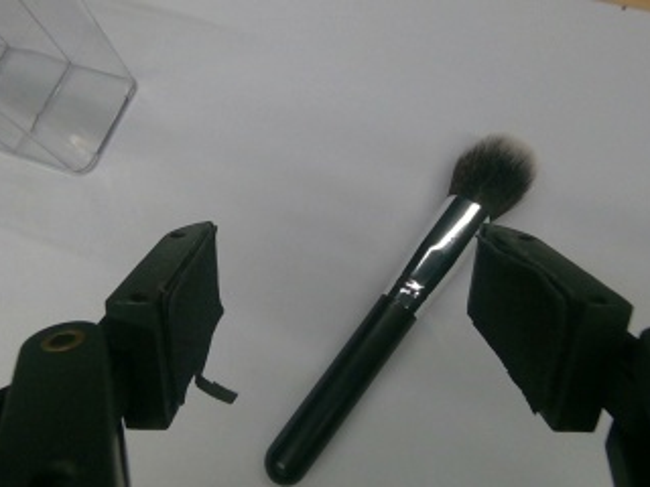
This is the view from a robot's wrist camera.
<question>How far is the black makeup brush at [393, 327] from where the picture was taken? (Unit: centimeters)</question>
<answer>16.9 cm</answer>
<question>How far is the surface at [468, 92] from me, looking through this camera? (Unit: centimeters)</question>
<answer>21.7 cm</answer>
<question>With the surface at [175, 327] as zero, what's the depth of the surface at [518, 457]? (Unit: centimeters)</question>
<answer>9.2 cm</answer>
